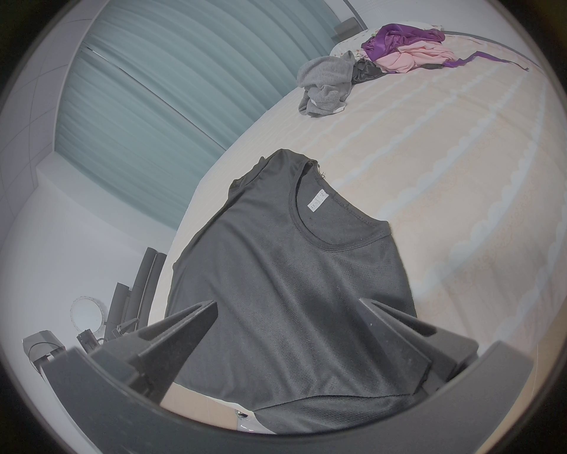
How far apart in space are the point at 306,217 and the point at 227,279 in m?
0.176

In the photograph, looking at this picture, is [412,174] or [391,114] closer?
[412,174]

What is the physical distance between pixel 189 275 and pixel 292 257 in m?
0.354

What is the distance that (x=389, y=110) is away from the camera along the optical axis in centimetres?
19.5

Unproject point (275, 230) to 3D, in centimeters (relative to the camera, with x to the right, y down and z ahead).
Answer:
(-1.1, 0.5, 23.3)

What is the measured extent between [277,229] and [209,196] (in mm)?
572

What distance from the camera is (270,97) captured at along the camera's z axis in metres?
1.128

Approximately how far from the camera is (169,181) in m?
1.637

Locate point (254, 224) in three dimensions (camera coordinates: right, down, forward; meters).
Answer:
(-0.053, -0.005, 0.278)

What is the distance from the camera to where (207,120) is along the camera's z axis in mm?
1196

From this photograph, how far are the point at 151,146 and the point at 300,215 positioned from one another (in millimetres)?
2024

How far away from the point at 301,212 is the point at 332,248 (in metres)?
0.078

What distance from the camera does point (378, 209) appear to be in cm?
14.7

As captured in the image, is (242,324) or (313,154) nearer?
(242,324)

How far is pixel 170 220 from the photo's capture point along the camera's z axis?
2140 millimetres

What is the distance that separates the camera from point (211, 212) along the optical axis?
51.8cm

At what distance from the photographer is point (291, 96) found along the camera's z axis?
0.752 metres

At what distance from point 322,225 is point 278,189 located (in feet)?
0.435

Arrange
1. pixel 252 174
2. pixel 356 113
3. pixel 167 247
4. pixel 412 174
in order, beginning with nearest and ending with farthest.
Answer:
pixel 412 174, pixel 356 113, pixel 252 174, pixel 167 247

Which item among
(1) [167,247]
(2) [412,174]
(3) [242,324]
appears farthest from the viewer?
(1) [167,247]

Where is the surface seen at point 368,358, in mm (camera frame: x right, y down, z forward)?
(66, 101, 85)

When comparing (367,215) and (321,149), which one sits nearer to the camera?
(367,215)

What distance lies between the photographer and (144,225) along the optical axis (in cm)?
185.9
